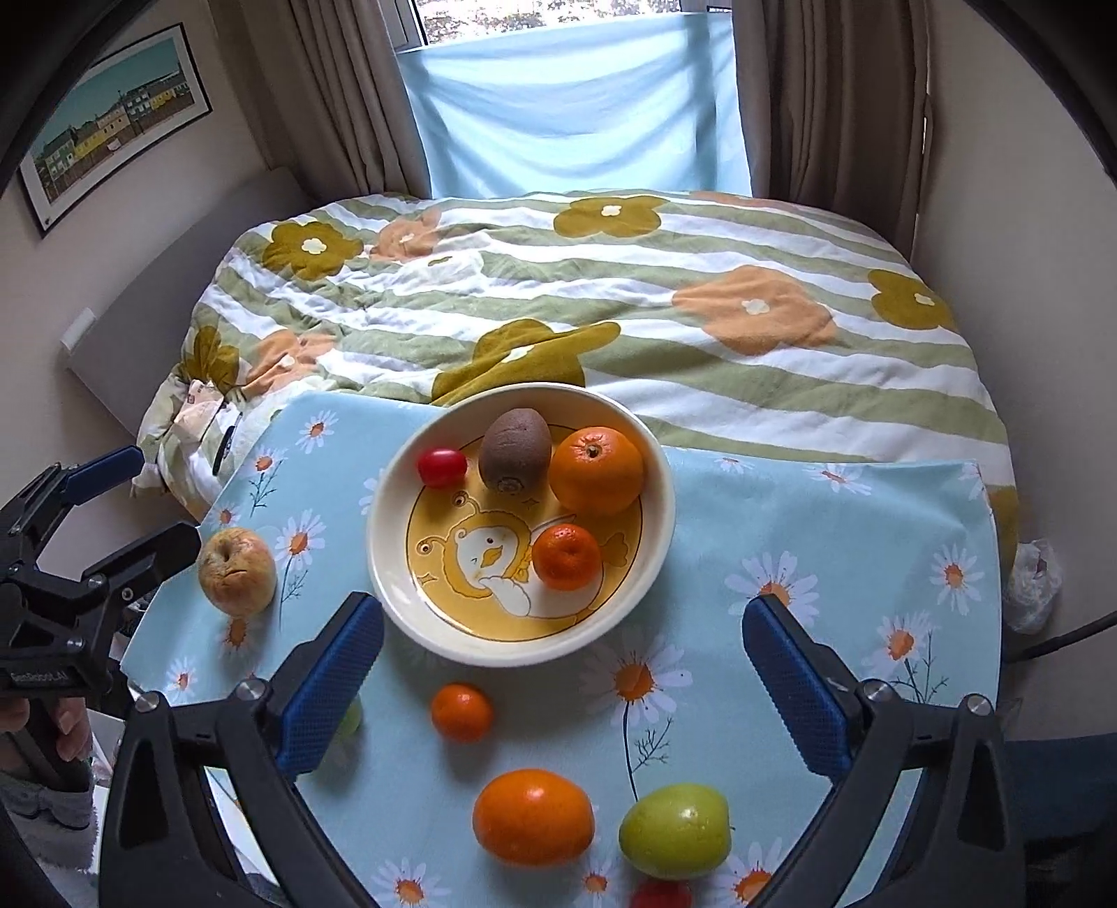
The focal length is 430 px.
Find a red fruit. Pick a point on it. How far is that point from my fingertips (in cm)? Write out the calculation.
Where the fingertips would meet: pixel (563, 595), depth ≈ 12.9 cm
Red fruit: pixel (444, 468), depth ≈ 29.2 cm
Ahead = object depth - fingertip depth = 29.2 - 12.9 = 16.3 cm
Right of the fingertips ≈ -8.2 cm
Down from the fingertips ≈ -4.3 cm
Total distance = √(ahead² + right² + down²) = √(16.3² + (-8.2)² + (-4.3)²) = 18.7 cm
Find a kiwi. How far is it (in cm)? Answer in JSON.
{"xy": [514, 462], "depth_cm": 27.0}
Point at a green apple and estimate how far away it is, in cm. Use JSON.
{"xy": [676, 830], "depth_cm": 13.3}
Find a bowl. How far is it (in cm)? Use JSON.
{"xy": [494, 616], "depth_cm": 24.8}
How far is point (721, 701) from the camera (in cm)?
20.3
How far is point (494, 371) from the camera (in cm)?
62.6
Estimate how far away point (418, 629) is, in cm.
22.2
